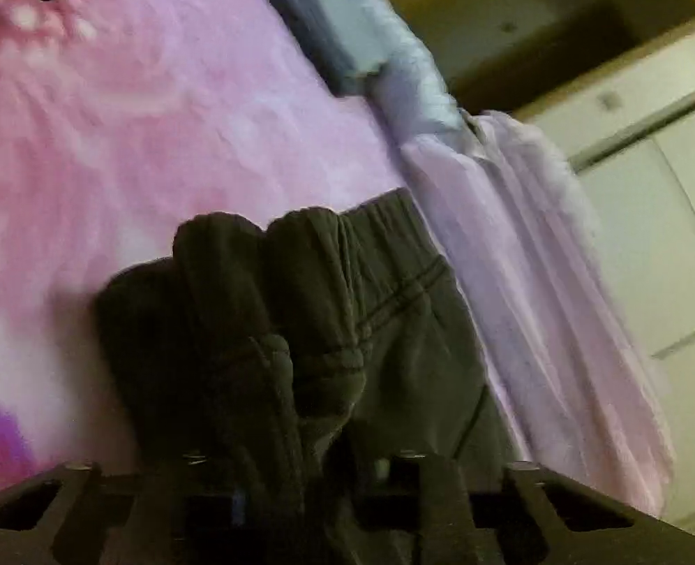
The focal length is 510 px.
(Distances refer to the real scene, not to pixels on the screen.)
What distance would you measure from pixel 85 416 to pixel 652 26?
3.69 meters

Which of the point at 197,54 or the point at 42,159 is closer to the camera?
the point at 42,159

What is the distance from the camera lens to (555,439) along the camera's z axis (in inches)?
28.12

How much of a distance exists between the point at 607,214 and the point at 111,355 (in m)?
2.23

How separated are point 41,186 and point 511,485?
0.617 ft

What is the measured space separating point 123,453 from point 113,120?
17.3 centimetres

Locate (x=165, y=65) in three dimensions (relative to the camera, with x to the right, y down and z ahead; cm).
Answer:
(-12.5, -15.5, 33.0)

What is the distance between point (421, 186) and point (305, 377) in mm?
692

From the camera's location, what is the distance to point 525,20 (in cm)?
311.9

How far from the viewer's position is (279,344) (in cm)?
13.1

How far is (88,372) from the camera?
0.16 metres

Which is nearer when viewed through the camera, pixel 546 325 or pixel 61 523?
pixel 61 523

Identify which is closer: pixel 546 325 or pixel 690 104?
pixel 546 325

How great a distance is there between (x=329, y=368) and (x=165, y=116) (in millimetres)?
231

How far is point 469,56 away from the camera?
3271 millimetres

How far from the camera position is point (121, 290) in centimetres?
16.7

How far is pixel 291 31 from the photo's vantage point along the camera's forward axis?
2.286 feet

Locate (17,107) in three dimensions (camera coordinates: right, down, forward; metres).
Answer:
(-0.135, -0.075, 0.178)

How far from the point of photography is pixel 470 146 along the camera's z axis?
792mm

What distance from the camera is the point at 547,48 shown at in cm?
308.4

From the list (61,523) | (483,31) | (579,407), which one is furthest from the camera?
(483,31)

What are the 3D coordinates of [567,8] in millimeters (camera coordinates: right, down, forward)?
(1536, -1863, 2992)

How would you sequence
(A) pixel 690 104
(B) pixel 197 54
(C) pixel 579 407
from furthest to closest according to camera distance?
(A) pixel 690 104, (C) pixel 579 407, (B) pixel 197 54
